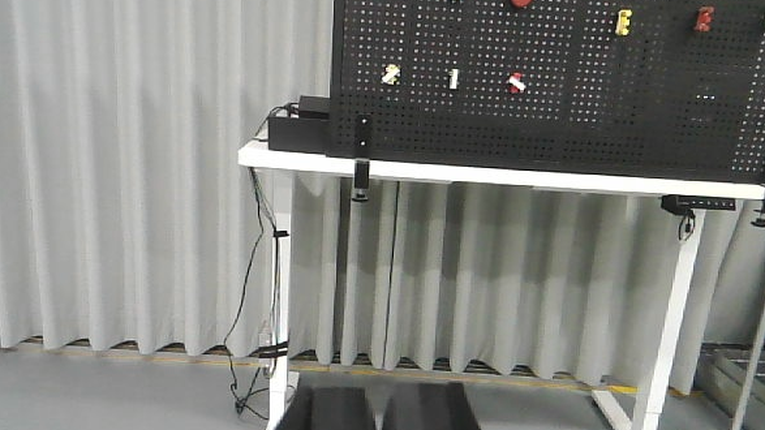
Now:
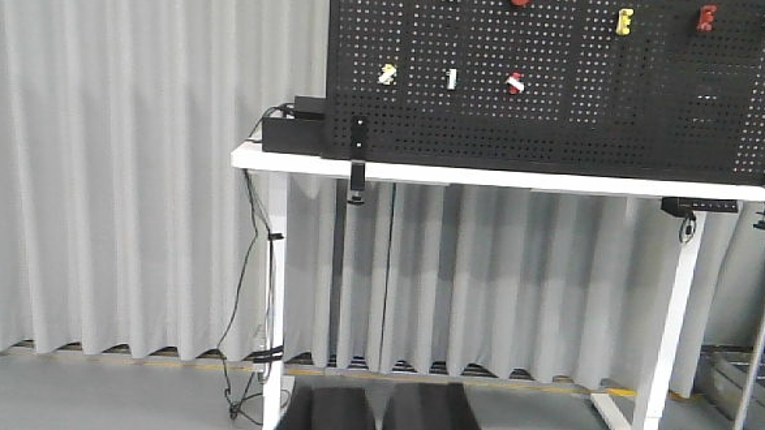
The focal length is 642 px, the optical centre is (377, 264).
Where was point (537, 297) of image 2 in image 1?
[539, 295]
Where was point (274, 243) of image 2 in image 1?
[279, 240]
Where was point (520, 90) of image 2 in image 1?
[521, 90]
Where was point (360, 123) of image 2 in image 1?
[364, 122]
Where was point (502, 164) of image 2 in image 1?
[503, 163]
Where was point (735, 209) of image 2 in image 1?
[733, 207]
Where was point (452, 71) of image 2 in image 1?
[454, 71]
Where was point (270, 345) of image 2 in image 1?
[275, 341]
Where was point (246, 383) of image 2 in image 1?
[252, 378]
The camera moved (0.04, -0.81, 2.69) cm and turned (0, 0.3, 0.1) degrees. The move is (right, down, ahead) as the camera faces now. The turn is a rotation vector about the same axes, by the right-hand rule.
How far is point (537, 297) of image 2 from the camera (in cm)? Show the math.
In image 1: (539, 295)
Lens distortion: small
Without the rotation = (539, 295) rotated by (0, -0.3, -0.1) degrees = (535, 295)
Shift in x = 535 - 537 = -2 px, too small to triangulate
Estimated depth: about 212.2 cm
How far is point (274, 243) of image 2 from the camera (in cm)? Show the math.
In image 1: (279, 240)
Lens distortion: small
Without the rotation = (279, 240) rotated by (0, -0.3, -0.1) degrees = (276, 240)
Shift in y = 240 - 243 = -3 px, too small to triangulate
Estimated depth: about 156.5 cm
